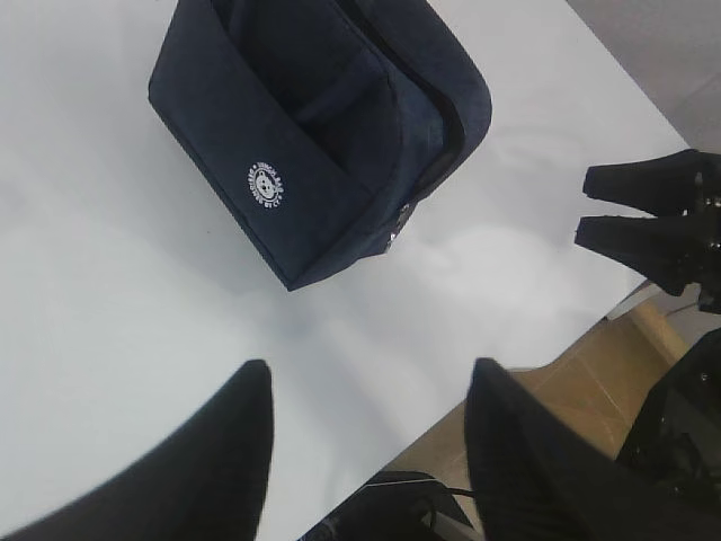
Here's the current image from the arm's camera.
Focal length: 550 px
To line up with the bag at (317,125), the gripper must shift left.
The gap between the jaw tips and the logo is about 343 mm.
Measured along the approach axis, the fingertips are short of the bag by 300 mm.
